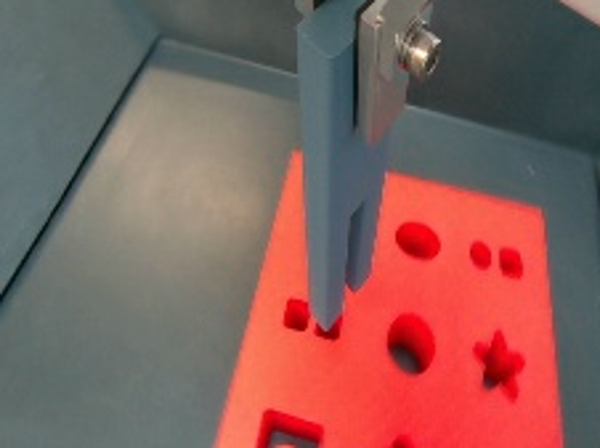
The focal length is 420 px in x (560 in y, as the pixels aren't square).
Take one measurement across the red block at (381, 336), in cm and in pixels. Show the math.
Actual span: about 22.9 cm
Edges: (248, 336), (550, 336)
Span in pixels = 550 - 248 = 302 px
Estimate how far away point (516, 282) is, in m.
0.334
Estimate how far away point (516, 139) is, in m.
0.471
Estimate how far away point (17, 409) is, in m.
0.322
